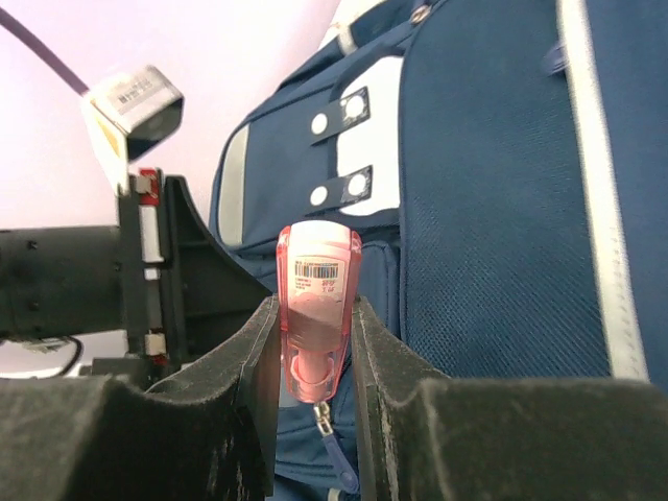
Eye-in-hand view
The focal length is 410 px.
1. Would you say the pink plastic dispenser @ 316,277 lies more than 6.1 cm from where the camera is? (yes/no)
Yes.
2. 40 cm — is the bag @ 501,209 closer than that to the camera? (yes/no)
Yes.
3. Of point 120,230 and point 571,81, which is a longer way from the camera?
point 120,230
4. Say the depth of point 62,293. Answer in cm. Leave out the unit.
19.0
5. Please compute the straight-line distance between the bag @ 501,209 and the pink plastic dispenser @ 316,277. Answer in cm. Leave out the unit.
10.0
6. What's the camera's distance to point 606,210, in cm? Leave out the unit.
13.8
